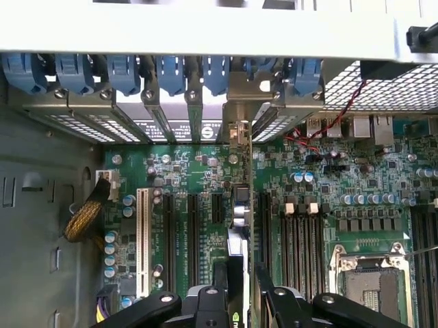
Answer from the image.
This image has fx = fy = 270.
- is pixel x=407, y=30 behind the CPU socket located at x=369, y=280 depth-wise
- No
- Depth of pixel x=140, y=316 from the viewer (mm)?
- 82 millimeters
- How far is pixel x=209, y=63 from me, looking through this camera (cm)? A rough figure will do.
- 12 centimeters
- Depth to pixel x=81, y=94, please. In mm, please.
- 122 millimeters
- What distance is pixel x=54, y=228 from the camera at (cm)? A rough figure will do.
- 16 centimeters
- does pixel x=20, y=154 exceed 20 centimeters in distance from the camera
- No
